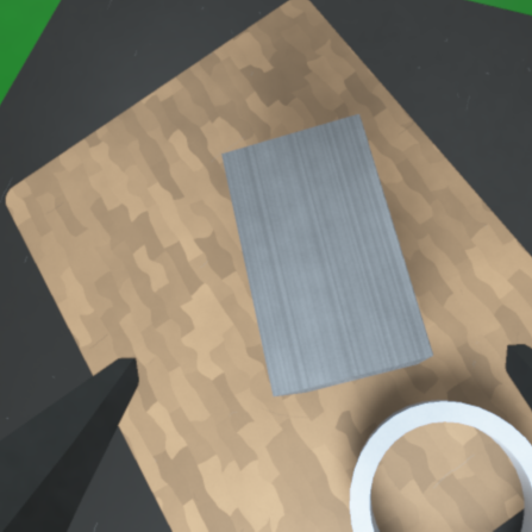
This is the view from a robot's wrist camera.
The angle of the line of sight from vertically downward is 18 deg.
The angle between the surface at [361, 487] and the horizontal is 0 deg.
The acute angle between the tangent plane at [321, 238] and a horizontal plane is 0 deg.
